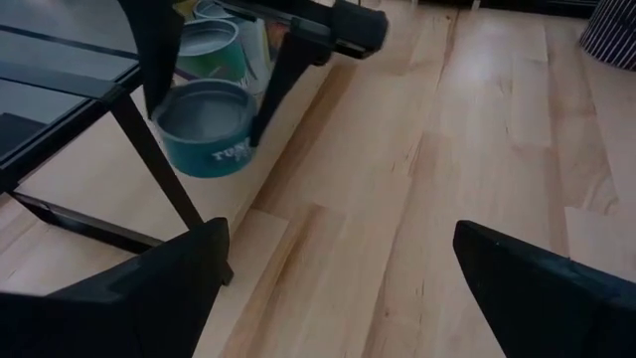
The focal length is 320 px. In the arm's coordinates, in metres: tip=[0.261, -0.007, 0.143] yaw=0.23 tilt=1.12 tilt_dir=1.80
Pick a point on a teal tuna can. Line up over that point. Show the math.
Teal tuna can: pixel (206, 127)
Where the gripper would land: below the picture
Offset right in the picture ≈ -0.081 m
Offset up in the picture ≈ 0.101 m
Picture right, in the arm's axes = (cos(yaw), sin(yaw)) = (cos(0.23), sin(0.23)) = (0.974, 0.228)
Picture up, in the arm's axes = (-sin(yaw), cos(yaw)) = (-0.228, 0.974)
Move = offset right × picture right + offset up × picture up = -0.081 × (0.974, 0.228) + 0.101 × (-0.228, 0.974) = (-0.102, 0.080) m
New position = tip + move = (0.261, -0.007) + (-0.102, 0.080) = (0.159, 0.073) m
Length of the move = √((-0.102)² + 0.080²) = 0.130 m
Lined up before the move (within 0.02 m)? 0.130 ≥ 0.02, so no
